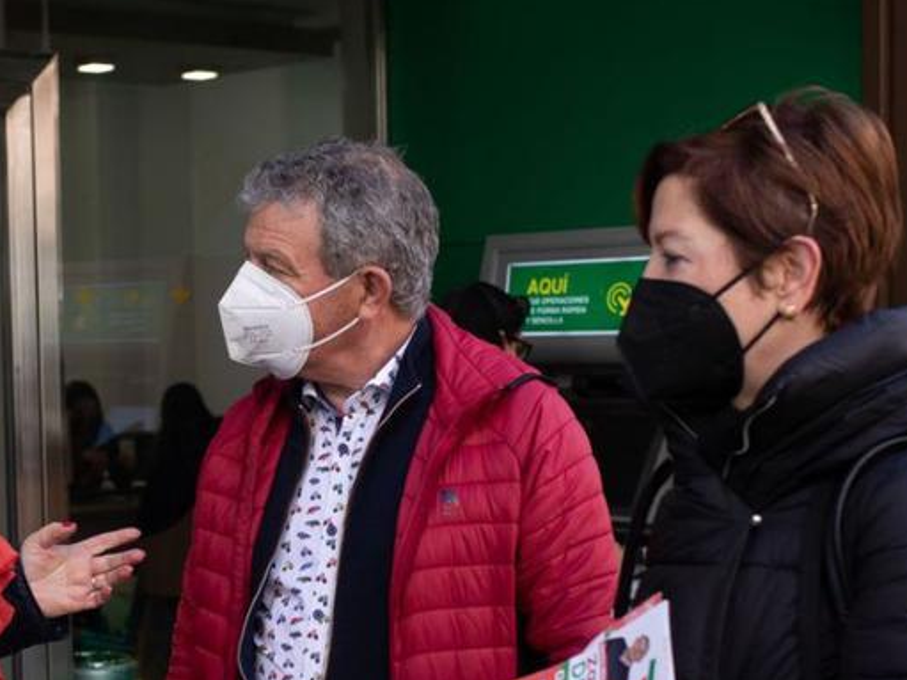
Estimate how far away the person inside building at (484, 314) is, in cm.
545.3
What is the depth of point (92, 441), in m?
5.828
